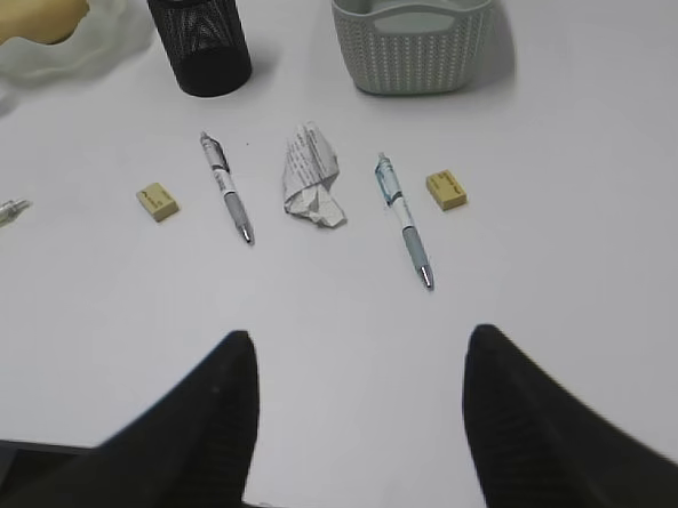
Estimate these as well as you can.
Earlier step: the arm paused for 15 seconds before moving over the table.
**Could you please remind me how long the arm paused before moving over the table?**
15 seconds.

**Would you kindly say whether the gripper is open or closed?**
It is open.

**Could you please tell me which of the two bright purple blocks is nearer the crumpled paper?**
The blocks are yellowish-tan, not purple.

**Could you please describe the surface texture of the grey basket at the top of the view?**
It has a woven-looking texture of small repeated bumps.

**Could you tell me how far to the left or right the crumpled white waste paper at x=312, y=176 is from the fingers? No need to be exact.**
left: 33 mm

